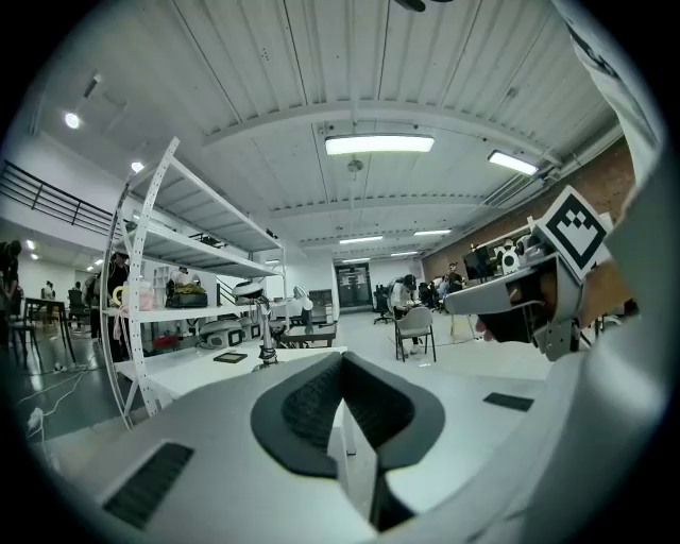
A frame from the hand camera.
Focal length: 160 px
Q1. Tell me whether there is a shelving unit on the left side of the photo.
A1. Yes, a white metal shelving unit stands on the left.

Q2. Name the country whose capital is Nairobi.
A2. Kenya

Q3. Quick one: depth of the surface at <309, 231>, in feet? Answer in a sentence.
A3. The surface at <309, 231> has a depth from the camera of 13.8 feet.

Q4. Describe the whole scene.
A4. A fisheye view shows a large indoor workspace with a white ribbed ceiling and bright rectangular lights. Gripper jaws are in the foreground, with white metal shelves on the left and a black-and-white square marker on the right. Several people and chairs can be seen in the background.

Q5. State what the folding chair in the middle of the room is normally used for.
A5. It is normally used for sitting on.

